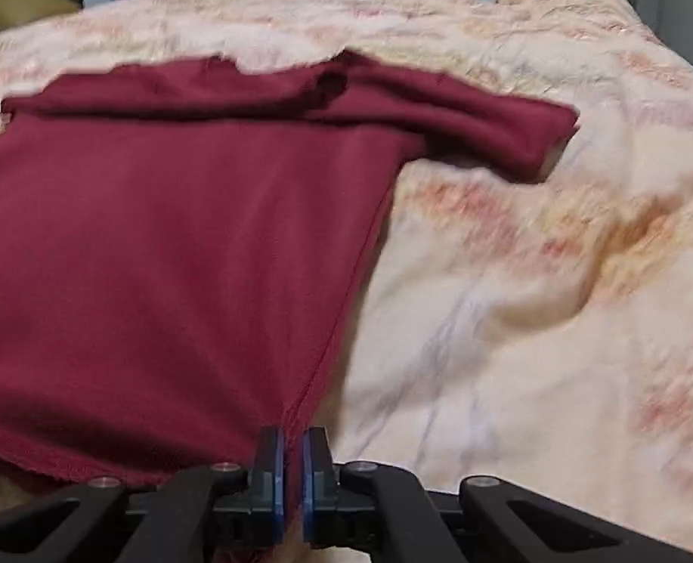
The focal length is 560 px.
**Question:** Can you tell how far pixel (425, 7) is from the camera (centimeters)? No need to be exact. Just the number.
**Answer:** 117

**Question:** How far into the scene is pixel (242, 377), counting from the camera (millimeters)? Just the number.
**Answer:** 190

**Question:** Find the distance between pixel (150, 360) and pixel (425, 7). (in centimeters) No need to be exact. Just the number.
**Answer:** 120

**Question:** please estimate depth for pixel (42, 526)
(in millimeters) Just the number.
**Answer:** 71

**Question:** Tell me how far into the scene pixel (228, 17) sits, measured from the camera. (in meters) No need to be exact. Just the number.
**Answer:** 1.04

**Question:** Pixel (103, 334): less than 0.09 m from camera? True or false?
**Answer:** False.

